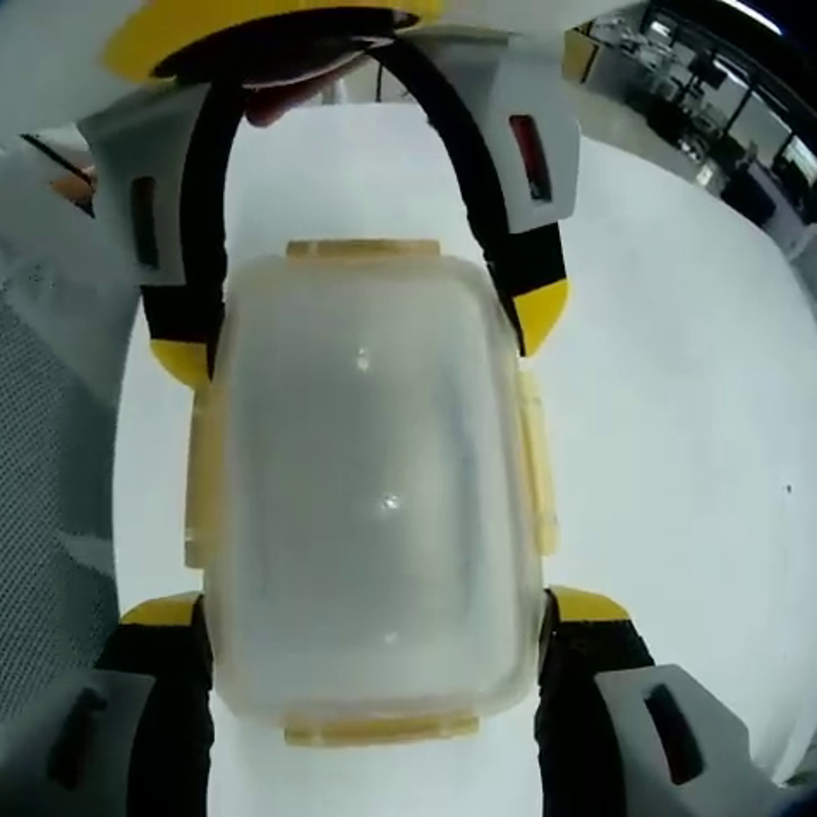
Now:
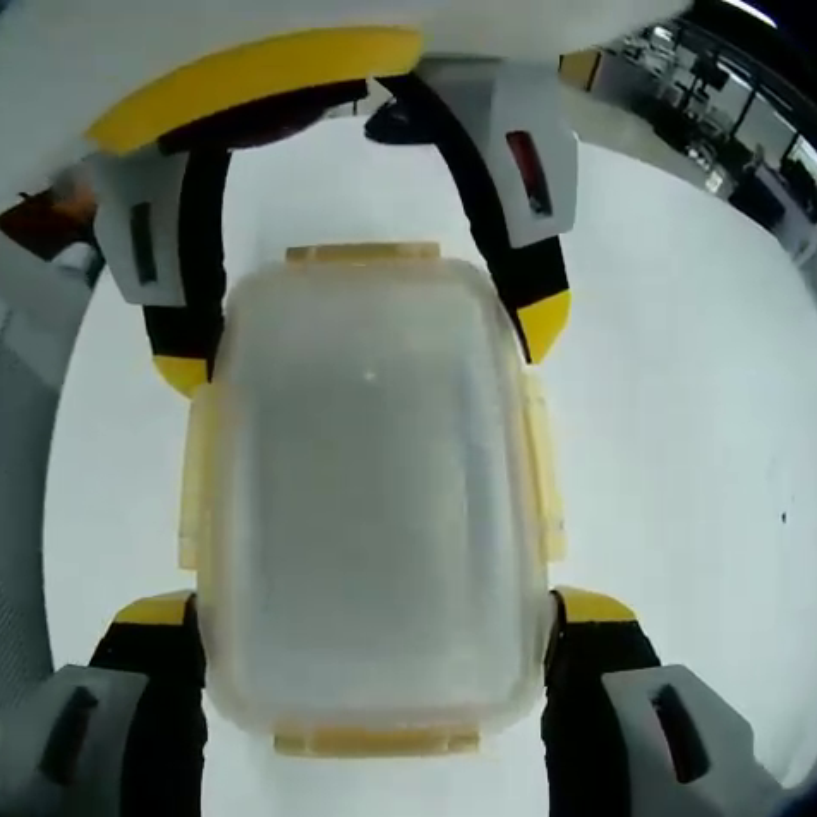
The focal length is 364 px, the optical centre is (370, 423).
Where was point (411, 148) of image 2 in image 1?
hidden
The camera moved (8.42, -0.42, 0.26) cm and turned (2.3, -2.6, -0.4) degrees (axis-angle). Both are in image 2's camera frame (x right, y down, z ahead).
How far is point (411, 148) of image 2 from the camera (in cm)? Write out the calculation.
Match in image 1: hidden, so can't triangulate
Depth by eye ≈ 28.3 cm
